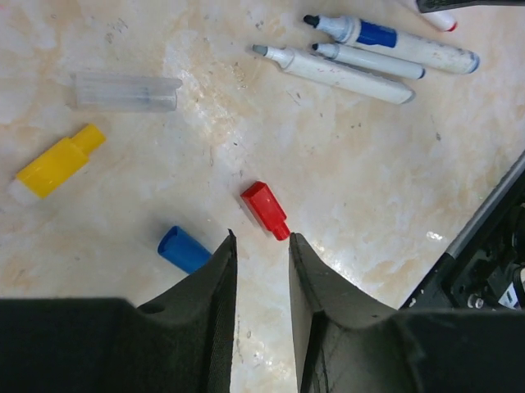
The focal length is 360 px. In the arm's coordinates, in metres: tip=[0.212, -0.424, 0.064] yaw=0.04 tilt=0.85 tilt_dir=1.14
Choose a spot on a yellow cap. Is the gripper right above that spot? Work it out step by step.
Yellow cap: at (63, 160)
Spot straight below the gripper: (226, 222)
Gap right in the image ≈ -0.074 m
Gap up in the image ≈ 0.034 m
Image right, in the arm's axes = (cos(yaw), sin(yaw)) = (cos(0.04), sin(0.04)) = (0.999, 0.040)
Image up, in the arm's axes = (-sin(yaw), cos(yaw)) = (-0.040, 0.999)
Move = gap right * image right + gap up * image up = -0.074 * (0.999, 0.040) + 0.034 * (-0.040, 0.999) = (-0.075, 0.031) m
Target = tip + move = (0.212, -0.424) + (-0.075, 0.031) = (0.137, -0.393) m
Length of the move = sqrt((-0.075)^2 + 0.031^2) = 0.081 m
Lined up (within 0.02 m)? 0.081 >= 0.02, so no
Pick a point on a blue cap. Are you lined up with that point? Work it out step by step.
Blue cap: at (181, 250)
Spot straight below the gripper: (226, 222)
Gap right in the image ≈ -0.027 m
Gap up in the image ≈ -0.009 m
Image right, in the arm's axes = (cos(yaw), sin(yaw)) = (cos(0.04), sin(0.04)) = (0.999, 0.040)
Image up, in the arm's axes = (-sin(yaw), cos(yaw)) = (-0.040, 0.999)
Move = gap right * image right + gap up * image up = -0.027 * (0.999, 0.040) + (-0.009) * (-0.040, 0.999) = (-0.027, -0.010) m
Target = tip + move = (0.212, -0.424) + (-0.027, -0.010) = (0.185, -0.434) m
Length of the move = sqrt((-0.027)^2 + (-0.010)^2) = 0.029 m
Lined up (within 0.02 m)? 0.029 >= 0.02, so no
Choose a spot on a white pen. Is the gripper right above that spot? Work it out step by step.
White pen: at (302, 65)
Spot straight below the gripper: (226, 222)
Gap right in the image ≈ 0.037 m
Gap up in the image ≈ 0.082 m
Image right, in the arm's axes = (cos(yaw), sin(yaw)) = (cos(0.04), sin(0.04)) = (0.999, 0.040)
Image up, in the arm's axes = (-sin(yaw), cos(yaw)) = (-0.040, 0.999)
Move = gap right * image right + gap up * image up = 0.037 * (0.999, 0.040) + 0.082 * (-0.040, 0.999) = (0.034, 0.083) m
Target = tip + move = (0.212, -0.424) + (0.034, 0.083) = (0.246, -0.341) m
Length of the move = sqrt(0.034^2 + 0.083^2) = 0.090 m
Lined up (within 0.02 m)? 0.090 >= 0.02, so no
